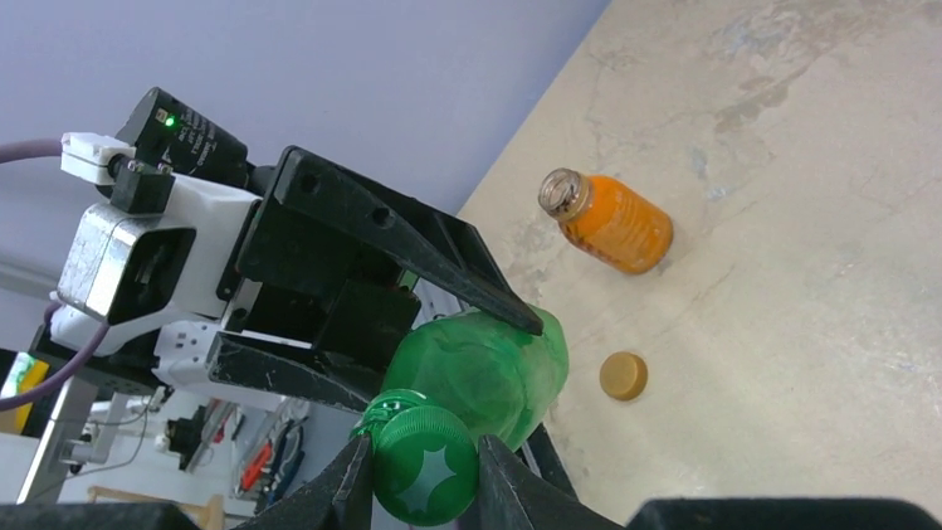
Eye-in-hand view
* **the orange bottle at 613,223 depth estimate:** 428 mm
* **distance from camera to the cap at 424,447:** 132 mm
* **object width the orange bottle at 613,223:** 60 mm
